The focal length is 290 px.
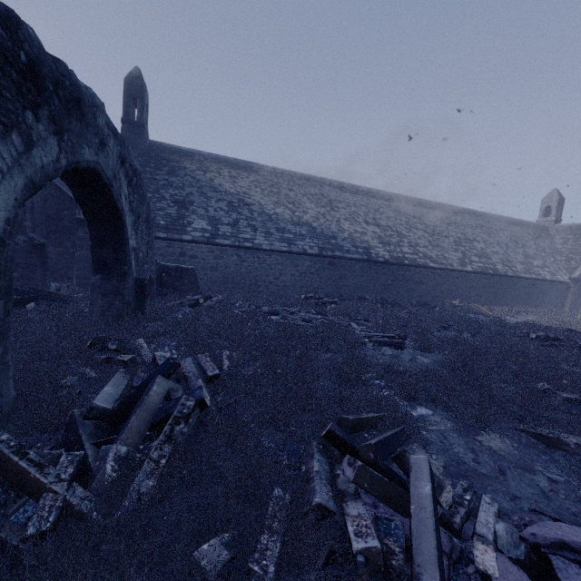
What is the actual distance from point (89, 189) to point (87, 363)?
11.3ft

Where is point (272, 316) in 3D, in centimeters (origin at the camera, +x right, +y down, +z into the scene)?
(-71, 103, 1157)

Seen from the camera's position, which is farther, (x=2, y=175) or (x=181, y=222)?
(x=181, y=222)

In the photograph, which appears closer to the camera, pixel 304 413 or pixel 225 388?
pixel 304 413

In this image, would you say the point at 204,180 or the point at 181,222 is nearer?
the point at 181,222

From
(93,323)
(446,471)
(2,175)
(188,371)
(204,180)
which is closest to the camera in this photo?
(2,175)

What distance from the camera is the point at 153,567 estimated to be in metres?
1.93

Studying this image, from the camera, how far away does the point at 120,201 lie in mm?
6492

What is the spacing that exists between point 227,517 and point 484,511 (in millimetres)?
2527

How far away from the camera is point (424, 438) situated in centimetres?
401

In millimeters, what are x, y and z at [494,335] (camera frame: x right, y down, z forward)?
(7476, 1648, 10656)

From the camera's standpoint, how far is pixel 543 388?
5.64m

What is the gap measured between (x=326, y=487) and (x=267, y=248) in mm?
13800

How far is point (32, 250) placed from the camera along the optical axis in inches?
363

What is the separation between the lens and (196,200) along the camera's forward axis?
16422 millimetres

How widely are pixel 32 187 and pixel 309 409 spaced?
4502 millimetres

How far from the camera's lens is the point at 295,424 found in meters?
4.00

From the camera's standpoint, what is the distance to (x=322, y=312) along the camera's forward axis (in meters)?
12.7

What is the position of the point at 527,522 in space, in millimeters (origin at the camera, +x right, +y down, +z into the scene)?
(2306, 2253, 2822)

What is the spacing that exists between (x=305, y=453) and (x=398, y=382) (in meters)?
3.20

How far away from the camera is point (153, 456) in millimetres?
2729

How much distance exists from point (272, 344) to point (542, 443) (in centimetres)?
497

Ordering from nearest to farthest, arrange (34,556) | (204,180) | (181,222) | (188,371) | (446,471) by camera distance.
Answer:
(34,556), (446,471), (188,371), (181,222), (204,180)
